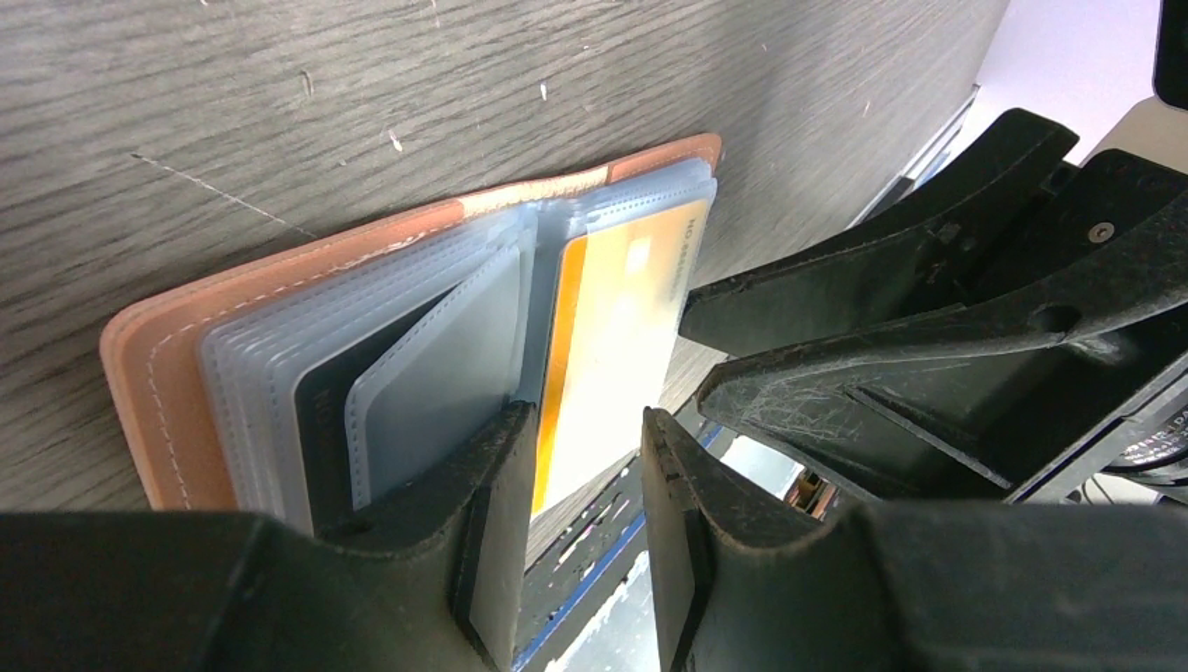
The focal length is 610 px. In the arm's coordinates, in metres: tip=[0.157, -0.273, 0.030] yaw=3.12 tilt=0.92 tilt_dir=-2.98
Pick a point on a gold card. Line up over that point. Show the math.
Gold card: at (629, 262)
Going straight down, the gripper lands at: (556, 396)
Offset right in the picture ≈ 0.027 m
Offset up in the picture ≈ 0.028 m
Picture right, in the arm's axes = (cos(yaw), sin(yaw)) = (cos(3.12), sin(3.12)) = (-1.000, 0.022)
Picture up, in the arm's axes = (-sin(yaw), cos(yaw)) = (-0.022, -1.000)
Move = offset right · picture right + offset up · picture up = 0.027 · (-1.000, 0.022) + 0.028 · (-0.022, -1.000) = (-0.028, -0.027) m
Goal = tip + move = (0.157, -0.273) + (-0.028, -0.027) = (0.129, -0.300) m
Length of the move = √((-0.028)² + (-0.027)²) = 0.039 m
Lined up before moving (within 0.02 m)? 0.039 ≥ 0.02, so no
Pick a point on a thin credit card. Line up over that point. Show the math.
Thin credit card: at (324, 385)
Going straight down, the gripper lands at: (556, 396)
Offset right in the picture ≈ -0.053 m
Offset up in the picture ≈ 0.051 m
Picture right, in the arm's axes = (cos(yaw), sin(yaw)) = (cos(3.12), sin(3.12)) = (-1.000, 0.022)
Picture up, in the arm's axes = (-sin(yaw), cos(yaw)) = (-0.022, -1.000)
Move = offset right · picture right + offset up · picture up = -0.053 · (-1.000, 0.022) + 0.051 · (-0.022, -1.000) = (0.052, -0.052) m
Goal = tip + move = (0.157, -0.273) + (0.052, -0.052) = (0.209, -0.325) m
Length of the move = √(0.052² + (-0.052)²) = 0.074 m
Lined up before moving (within 0.02 m)? 0.074 ≥ 0.02, so no
